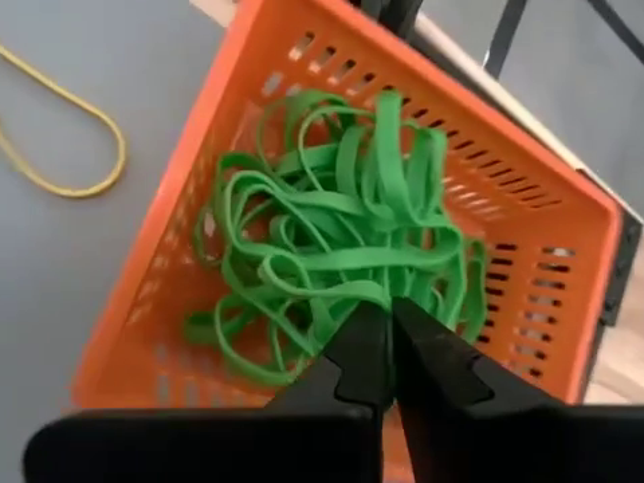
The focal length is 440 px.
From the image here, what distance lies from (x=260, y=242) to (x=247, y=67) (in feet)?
0.169

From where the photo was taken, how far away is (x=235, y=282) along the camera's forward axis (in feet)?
0.434

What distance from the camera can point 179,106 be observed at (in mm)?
147

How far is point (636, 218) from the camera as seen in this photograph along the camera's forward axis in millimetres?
228

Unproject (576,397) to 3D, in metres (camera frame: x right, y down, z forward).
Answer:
(0.091, 0.056, 0.150)

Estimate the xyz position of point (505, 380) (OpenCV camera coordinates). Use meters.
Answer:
(0.028, 0.021, 0.064)

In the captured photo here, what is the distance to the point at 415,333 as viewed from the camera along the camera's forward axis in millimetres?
83

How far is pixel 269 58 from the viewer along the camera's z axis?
0.422 ft

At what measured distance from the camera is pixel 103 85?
0.139 m

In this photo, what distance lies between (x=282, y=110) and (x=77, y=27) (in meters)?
0.066

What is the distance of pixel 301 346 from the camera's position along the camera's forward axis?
13.4cm

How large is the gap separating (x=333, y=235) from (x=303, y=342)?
0.034 meters

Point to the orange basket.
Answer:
(541, 201)

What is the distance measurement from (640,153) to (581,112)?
0.370 metres

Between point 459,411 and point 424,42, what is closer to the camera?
point 459,411

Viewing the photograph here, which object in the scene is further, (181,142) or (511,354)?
(511,354)

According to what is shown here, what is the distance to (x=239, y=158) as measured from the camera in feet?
0.469

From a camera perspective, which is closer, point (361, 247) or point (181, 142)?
point (181, 142)
